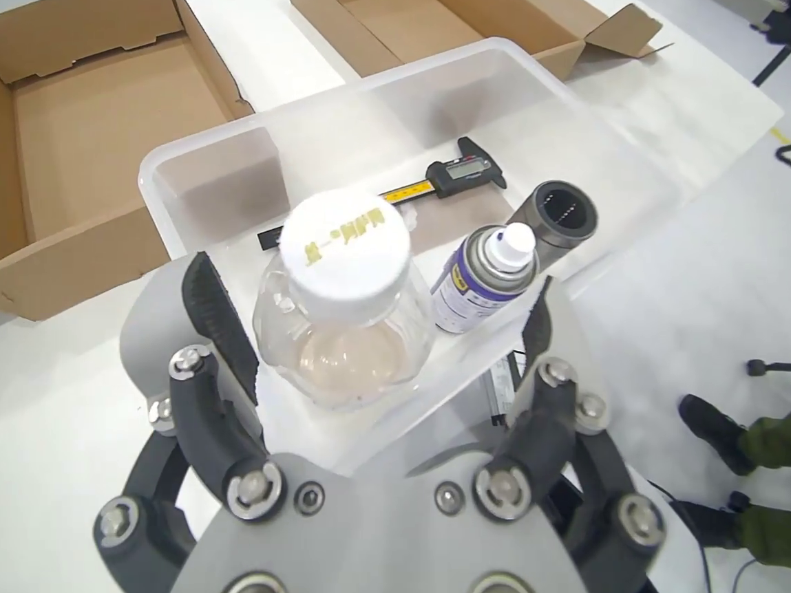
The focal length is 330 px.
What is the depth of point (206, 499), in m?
0.20
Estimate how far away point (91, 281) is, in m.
0.23
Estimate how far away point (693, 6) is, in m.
2.62
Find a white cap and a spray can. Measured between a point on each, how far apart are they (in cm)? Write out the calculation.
White cap: at (511, 247), depth ≈ 16.3 cm
Spray can: at (492, 267), depth ≈ 17.0 cm
Gap in the image plane ≈ 1.2 cm
Depth gap = 17.0 - 16.3 = 0.7 cm
Straight-line distance = sqrt(gap in the image plane^2 + depth gap^2) = sqrt(1.2^2 + 0.7^2) = 1.4 cm
